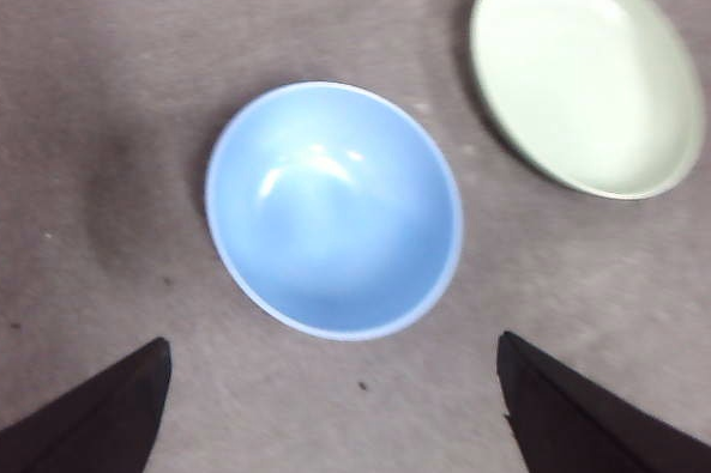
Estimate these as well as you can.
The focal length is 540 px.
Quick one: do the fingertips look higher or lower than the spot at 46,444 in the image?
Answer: higher
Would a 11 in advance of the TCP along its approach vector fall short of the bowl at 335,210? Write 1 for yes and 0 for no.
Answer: 0
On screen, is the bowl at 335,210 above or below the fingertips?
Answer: above
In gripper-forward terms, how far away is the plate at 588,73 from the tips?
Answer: about 33.7 cm
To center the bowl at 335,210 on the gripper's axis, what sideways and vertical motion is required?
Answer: left: 0.2 cm; down: 3.8 cm
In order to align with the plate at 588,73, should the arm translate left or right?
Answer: right
